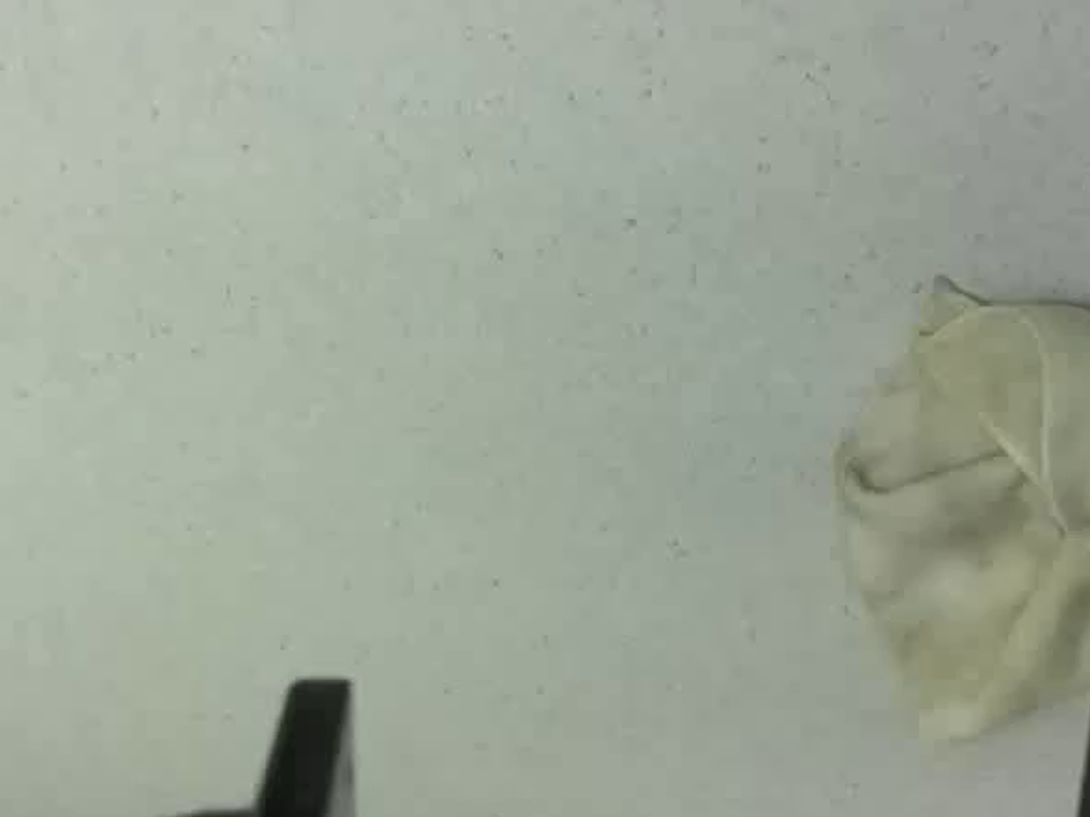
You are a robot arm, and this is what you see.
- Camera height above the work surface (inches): 18.5
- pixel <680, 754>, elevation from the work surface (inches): 0.0
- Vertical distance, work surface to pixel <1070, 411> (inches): 1.5
